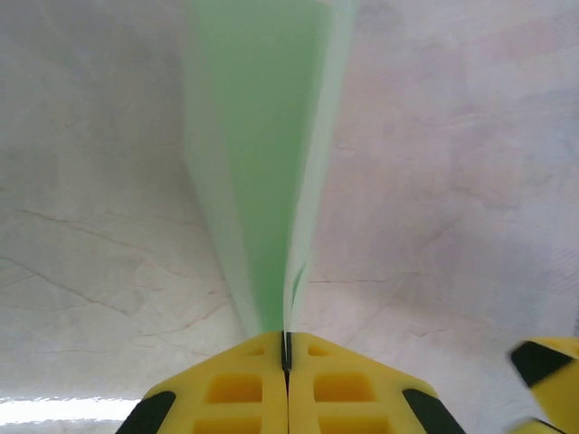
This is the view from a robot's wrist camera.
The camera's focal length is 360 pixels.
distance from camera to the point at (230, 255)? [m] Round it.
0.17 m.

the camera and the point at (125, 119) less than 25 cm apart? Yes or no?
Yes.

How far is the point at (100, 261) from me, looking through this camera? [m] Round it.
0.14 m.

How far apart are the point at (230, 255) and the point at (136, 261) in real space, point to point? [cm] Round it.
4 cm.

